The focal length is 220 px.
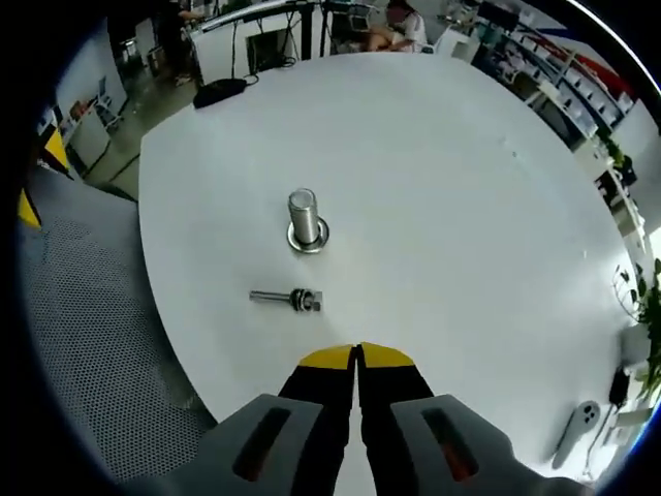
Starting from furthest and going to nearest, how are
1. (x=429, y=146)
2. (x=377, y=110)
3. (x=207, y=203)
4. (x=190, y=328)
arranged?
(x=377, y=110) → (x=429, y=146) → (x=207, y=203) → (x=190, y=328)

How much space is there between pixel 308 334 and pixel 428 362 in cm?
10.8

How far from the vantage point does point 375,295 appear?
18.5cm

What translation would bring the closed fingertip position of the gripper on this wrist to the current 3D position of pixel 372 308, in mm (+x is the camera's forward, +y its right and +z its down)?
(53, 11, -5)

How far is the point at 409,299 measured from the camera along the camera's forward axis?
0.19 meters

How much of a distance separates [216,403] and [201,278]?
0.12 m

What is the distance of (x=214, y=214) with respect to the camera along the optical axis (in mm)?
202

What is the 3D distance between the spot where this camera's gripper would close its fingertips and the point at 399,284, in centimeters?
7.6

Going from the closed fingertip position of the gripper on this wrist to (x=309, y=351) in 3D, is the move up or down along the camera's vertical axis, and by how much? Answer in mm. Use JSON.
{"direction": "down", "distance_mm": 28}

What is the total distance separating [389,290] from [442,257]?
67mm

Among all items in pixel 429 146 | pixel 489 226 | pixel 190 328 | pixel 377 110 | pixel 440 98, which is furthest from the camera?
pixel 440 98

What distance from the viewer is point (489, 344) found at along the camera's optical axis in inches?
6.85

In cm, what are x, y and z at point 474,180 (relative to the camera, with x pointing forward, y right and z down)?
(25.7, 17.8, -9.5)

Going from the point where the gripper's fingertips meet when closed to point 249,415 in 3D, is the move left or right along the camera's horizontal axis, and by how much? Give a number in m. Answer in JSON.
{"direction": "left", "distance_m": 0.041}

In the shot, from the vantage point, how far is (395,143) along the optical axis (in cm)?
26.5

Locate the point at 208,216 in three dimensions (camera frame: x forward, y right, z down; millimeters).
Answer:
(200, -149, -35)

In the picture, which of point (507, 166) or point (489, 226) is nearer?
point (489, 226)

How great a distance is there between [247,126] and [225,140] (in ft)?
0.12

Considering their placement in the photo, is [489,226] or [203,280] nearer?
[203,280]

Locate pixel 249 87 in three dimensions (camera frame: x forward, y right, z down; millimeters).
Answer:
(314, -193, -321)

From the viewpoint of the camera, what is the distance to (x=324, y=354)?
94 millimetres

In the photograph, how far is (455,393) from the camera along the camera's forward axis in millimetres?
154

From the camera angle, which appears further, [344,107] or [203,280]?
[344,107]

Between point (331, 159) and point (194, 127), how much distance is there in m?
0.26

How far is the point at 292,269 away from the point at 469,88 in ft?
2.17

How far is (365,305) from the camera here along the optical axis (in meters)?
0.18

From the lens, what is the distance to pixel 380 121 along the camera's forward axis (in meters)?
0.28
